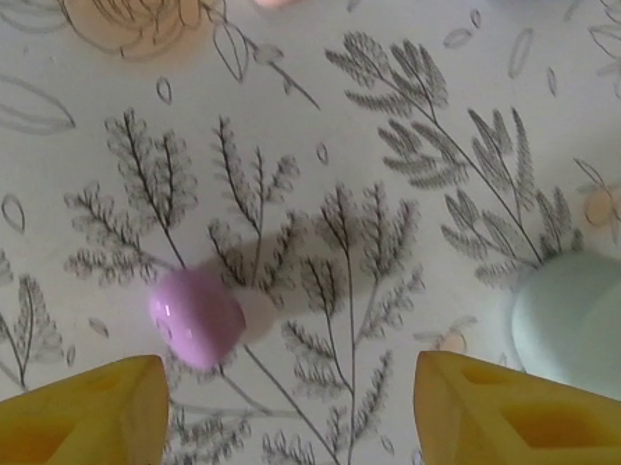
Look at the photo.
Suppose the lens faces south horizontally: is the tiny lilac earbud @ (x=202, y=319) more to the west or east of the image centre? East.
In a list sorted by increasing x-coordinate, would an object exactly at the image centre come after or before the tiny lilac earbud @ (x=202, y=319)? After.
